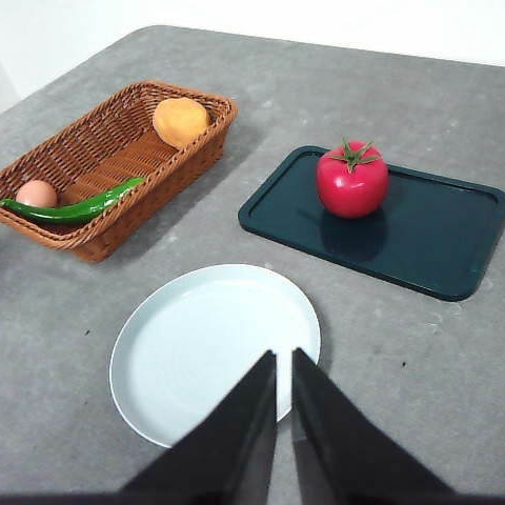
Quick one: in the image, is the tomato at [352, 179] right of the pale plate at [180, 359] or left of it?
Right
To get to the pale plate at [180, 359] in this view, which way must the dark tray at [442, 237] slide, left or right?
Left
As the image shows it, is the wicker basket at [96, 237] left or right of the dark tray at [442, 237]?
Left
Which vertical direction in the frame gets the tomato at [352, 179] over to the pale plate at [180, 359]?
Down
From the pale plate at [180, 359], is the wicker basket at [96, 237] down or up in the frame?
Up
Picture-wise, is the dark tray at [442, 237] up or down from the pale plate at [180, 359]?
Up
